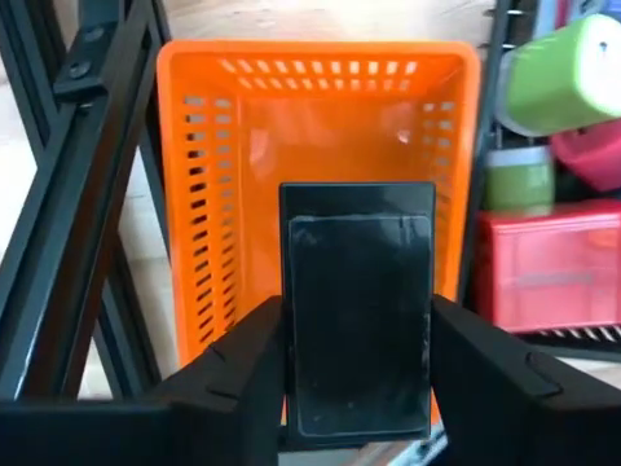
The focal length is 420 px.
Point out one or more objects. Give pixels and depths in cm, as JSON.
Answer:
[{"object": "orange tray", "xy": [201, 194], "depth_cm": 18.7}]

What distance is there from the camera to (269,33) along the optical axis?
202 mm

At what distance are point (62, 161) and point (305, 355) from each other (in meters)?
0.110

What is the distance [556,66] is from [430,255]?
9.0cm

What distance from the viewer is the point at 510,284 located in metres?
0.156

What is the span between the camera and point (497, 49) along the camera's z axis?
14.9cm

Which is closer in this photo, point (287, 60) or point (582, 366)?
point (287, 60)

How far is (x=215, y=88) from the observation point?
187mm

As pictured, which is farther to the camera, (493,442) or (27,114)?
(27,114)

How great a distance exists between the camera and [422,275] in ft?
0.297

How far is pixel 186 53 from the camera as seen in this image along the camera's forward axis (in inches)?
6.08

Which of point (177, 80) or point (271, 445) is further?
point (177, 80)

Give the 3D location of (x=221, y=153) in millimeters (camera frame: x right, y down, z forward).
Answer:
(-42, -38, 202)

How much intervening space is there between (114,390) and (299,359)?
207mm

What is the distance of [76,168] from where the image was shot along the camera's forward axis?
0.139m

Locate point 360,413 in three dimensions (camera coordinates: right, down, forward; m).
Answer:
(0.011, 0.040, 0.093)

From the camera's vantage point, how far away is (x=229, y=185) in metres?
0.212
